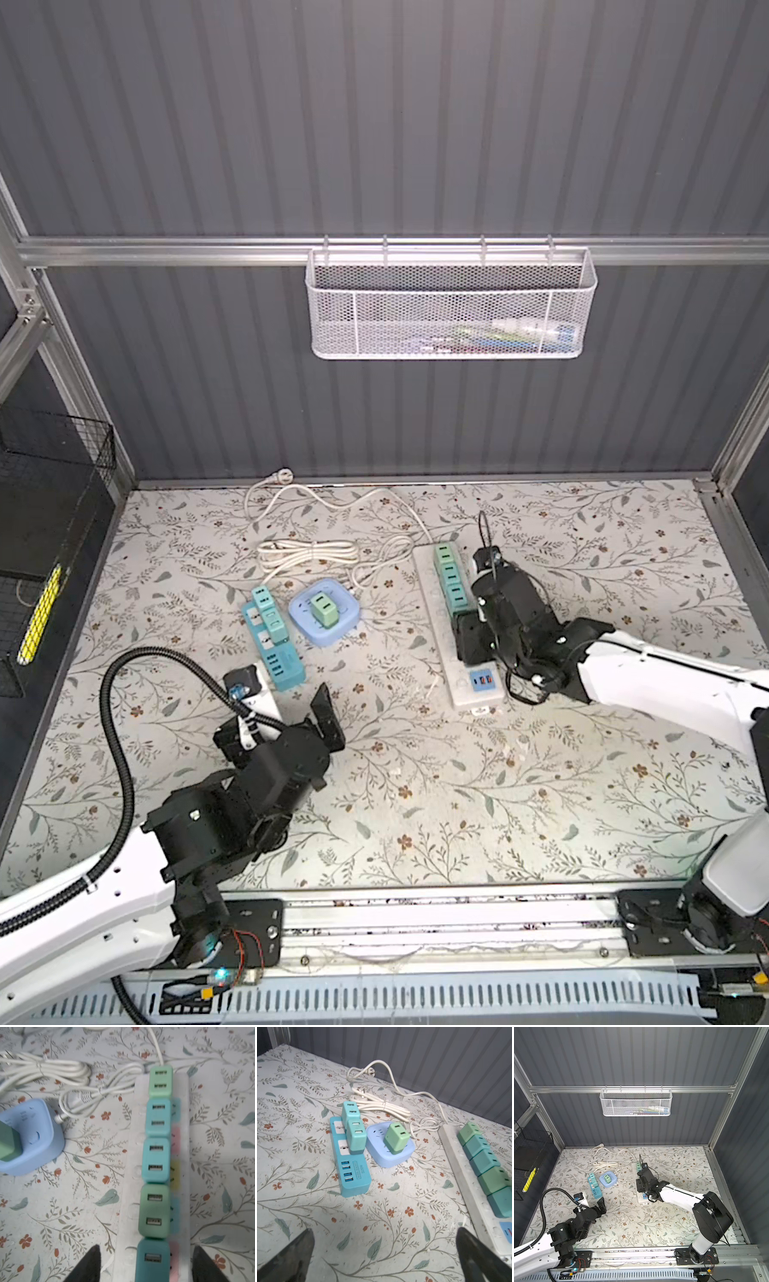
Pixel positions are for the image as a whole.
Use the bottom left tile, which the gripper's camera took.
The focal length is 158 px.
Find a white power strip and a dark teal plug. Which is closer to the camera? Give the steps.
White power strip: at (124, 1270), depth ~ 16.1 cm
Dark teal plug: at (151, 1270), depth ~ 11.7 cm
Compare the depths: 11.7 < 16.1
Answer: dark teal plug
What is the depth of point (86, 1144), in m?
0.246
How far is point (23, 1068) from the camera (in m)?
0.277
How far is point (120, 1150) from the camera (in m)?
0.236
